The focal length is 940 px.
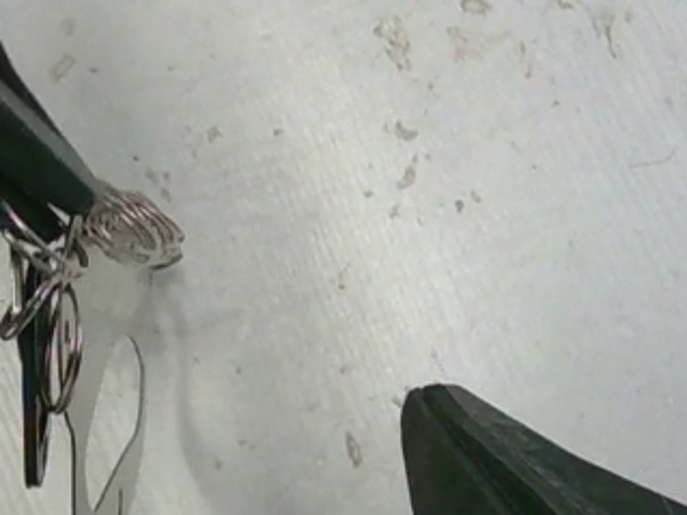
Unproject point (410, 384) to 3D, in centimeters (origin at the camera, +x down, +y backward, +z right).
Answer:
(4.3, -32.3, 2.1)

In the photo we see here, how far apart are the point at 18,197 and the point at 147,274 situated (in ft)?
0.58

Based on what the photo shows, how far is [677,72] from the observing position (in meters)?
0.35

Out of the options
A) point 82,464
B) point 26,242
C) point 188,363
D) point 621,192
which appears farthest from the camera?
point 621,192

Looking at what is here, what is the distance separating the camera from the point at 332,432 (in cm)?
31.8

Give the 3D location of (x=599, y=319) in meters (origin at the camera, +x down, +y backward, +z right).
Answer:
(0.021, -0.333, 0.085)

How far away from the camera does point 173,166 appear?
13.19 inches

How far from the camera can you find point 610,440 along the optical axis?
324mm

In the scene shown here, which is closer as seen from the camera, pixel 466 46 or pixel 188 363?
pixel 188 363

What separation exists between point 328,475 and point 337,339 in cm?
4.6

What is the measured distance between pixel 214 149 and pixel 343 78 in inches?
2.12

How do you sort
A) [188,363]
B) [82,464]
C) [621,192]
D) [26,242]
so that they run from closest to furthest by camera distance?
[26,242] < [82,464] < [188,363] < [621,192]

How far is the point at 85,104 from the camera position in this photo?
0.34 meters

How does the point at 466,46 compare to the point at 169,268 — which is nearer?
the point at 169,268

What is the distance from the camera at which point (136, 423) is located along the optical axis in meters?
0.31

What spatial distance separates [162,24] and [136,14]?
1.1cm

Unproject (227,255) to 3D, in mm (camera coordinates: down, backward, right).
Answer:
(-1, -329, -42)

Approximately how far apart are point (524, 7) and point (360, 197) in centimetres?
9.3

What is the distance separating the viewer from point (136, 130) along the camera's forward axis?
1.106ft

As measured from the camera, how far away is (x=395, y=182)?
0.34m

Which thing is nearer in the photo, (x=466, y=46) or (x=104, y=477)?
(x=104, y=477)

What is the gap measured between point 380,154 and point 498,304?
6.7 cm

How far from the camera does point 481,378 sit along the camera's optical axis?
326 mm
